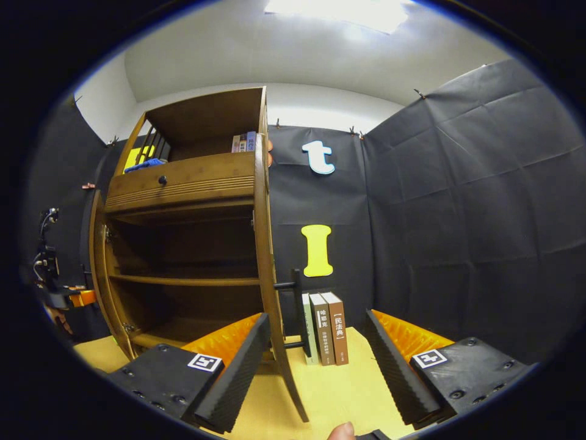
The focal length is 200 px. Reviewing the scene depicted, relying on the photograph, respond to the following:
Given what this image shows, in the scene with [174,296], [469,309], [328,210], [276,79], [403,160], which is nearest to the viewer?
[469,309]

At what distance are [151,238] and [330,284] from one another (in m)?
0.985

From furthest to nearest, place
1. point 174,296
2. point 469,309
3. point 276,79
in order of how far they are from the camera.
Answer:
1. point 276,79
2. point 174,296
3. point 469,309

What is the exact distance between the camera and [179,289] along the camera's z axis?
2.493 feet

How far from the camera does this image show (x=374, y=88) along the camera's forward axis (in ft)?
6.663

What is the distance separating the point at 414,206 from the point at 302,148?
0.834m

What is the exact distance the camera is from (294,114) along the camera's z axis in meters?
1.648

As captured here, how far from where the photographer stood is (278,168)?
3.948ft

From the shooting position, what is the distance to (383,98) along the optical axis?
2.209 meters

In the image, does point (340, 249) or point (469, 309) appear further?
point (340, 249)

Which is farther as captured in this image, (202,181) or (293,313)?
(293,313)

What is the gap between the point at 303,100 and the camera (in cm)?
180.5

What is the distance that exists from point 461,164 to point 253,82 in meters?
2.632

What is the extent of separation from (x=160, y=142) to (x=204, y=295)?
3.044 feet

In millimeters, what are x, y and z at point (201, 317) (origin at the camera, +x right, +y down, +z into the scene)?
(-441, 506, 739)

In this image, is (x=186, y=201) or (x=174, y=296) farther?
(x=174, y=296)

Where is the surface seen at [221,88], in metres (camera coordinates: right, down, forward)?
(-0.975, -1.914, 1.861)

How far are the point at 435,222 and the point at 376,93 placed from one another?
2641 mm

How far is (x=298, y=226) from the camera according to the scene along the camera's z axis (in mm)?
1121

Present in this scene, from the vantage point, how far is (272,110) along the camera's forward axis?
5.589ft

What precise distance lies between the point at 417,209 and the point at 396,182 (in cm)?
24.2

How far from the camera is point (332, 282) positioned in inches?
41.85

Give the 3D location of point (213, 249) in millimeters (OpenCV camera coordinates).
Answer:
(-347, 142, 788)
